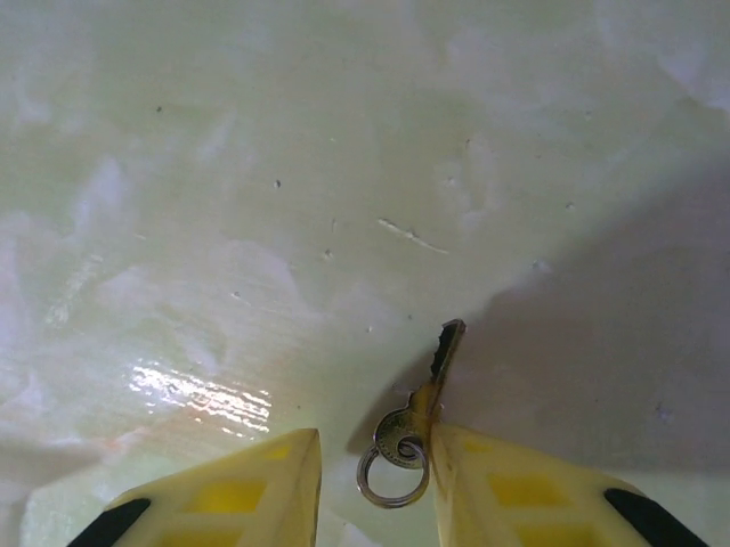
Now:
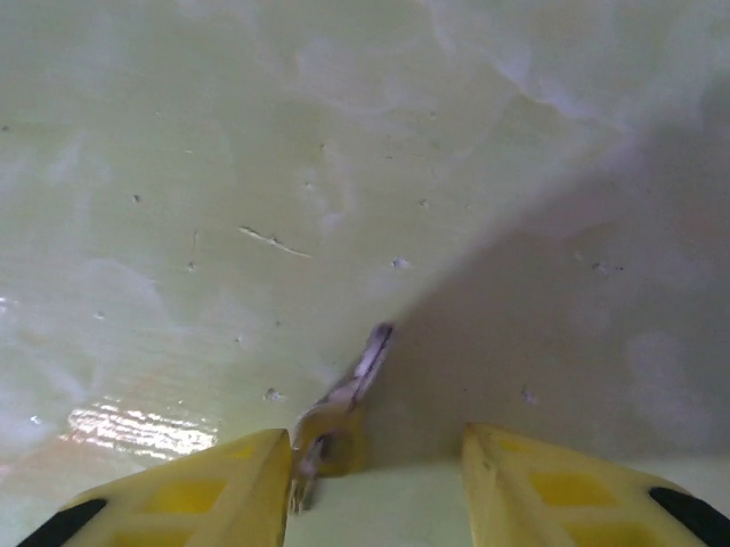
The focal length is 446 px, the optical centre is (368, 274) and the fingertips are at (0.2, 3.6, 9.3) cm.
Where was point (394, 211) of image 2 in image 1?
[538, 212]
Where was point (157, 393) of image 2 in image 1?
[285, 375]
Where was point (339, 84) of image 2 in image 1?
[490, 78]
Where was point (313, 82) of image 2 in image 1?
[463, 74]
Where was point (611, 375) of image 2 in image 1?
out of view
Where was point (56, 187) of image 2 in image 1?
[202, 168]
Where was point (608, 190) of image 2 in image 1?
out of view
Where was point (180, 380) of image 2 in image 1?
[308, 364]
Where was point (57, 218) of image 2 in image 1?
[202, 198]
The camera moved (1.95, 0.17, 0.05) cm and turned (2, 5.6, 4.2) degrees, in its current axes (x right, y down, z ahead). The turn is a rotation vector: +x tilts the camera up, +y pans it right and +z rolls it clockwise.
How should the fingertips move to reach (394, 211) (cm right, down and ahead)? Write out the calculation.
Match in image 1: (538, 212)
Lens distortion: small
Corrected for the turn = (538, 212) rotated by (-2, -5.6, -4.2) degrees = (485, 219)
Parallax in x = 485 − 394 = 91 px
Pixels from centre = 485 − 368 = 117 px
Depth = (focal length × move right − pixels from centre × move ahead) ÷ parallax = (446 × 1.95 − 117 × 0.05) ÷ 91 = (869.7 − 5.85) ÷ 91 = 863.85 ÷ 91 = 9.5 cm
Right of the camera = (x − centre x) × depth ÷ focal length = (394 − 368) × 9.5 ÷ 446 = 0.6 cm
Down from the camera = (y − centre y) × depth ÷ focal length = (211 − 274) × 9.5 ÷ 446 = -1.3 cm
Offset = (right, down, depth) − fingertips = (0.6, -1.3, 9.5) − (0.2, 3.6, 9.3) = (0.4, -4.9, 0.2) cm
Is that point where the fingertips would close? no
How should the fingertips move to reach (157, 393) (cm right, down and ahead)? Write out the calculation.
Match in image 1: (285, 375)
Lens distortion: small
Corrected for the turn = (285, 375) rotated by (-2, -5.6, -4.2) degrees = (247, 402)
Parallax in x = 247 − 157 = 90 px
Pixels from centre = 247 − 368 = -121 px
Depth = (focal length × move right − pixels from centre × move ahead) ÷ parallax = (446 × 1.95 − (-121) × 0.05) ÷ 90 = (869.7 − (-6.05)) ÷ 90 = 875.75 ÷ 90 = 9.7 cm
Right of the camera = (x − centre x) × depth ÷ focal length = (157 − 368) × 9.7 ÷ 446 = -4.6 cm
Down from the camera = (y − centre y) × depth ÷ focal length = (393 − 274) × 9.7 ÷ 446 = 2.6 cm
Offset = (right, down, depth) − fingertips = (-4.6, 2.6, 9.7) − (0.2, 3.6, 9.3) = (-4.8, -1.0, 0.4) cm
Is that point where the fingertips would close? maybe
